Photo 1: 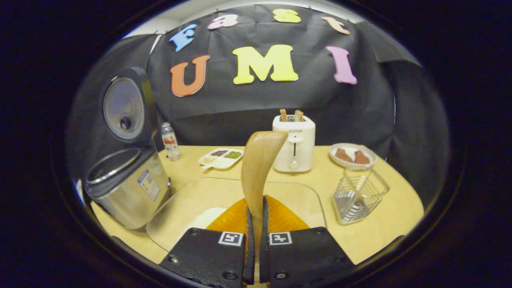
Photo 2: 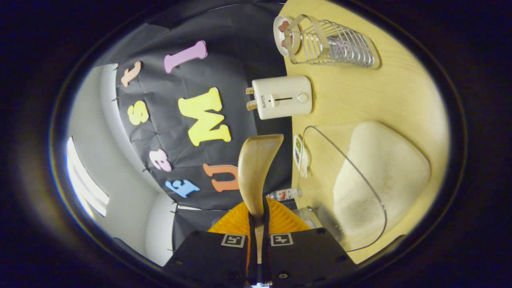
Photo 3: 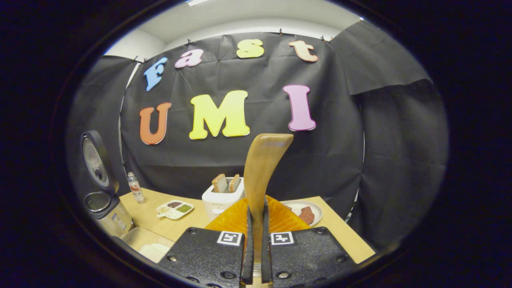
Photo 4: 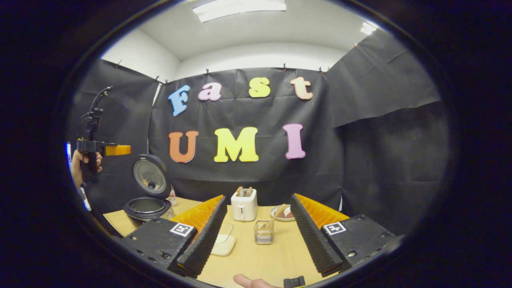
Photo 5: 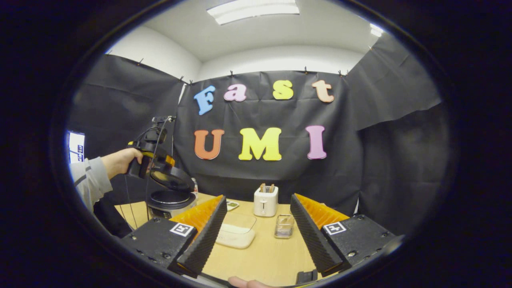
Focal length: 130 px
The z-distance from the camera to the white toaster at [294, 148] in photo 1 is 34.2 cm.
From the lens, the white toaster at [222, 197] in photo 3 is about 33.4 cm away.
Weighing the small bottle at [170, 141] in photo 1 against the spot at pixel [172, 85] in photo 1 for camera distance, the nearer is the small bottle at [170, 141] in photo 1.
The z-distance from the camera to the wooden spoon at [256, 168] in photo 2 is 9.1 cm.
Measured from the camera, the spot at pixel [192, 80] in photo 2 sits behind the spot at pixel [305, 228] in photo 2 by 48.6 cm.
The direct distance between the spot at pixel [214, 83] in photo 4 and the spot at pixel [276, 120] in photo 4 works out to 74.8 cm.
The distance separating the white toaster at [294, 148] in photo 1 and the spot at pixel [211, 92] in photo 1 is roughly 57.3 cm.
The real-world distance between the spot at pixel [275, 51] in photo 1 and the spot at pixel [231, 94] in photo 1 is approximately 38.8 cm.
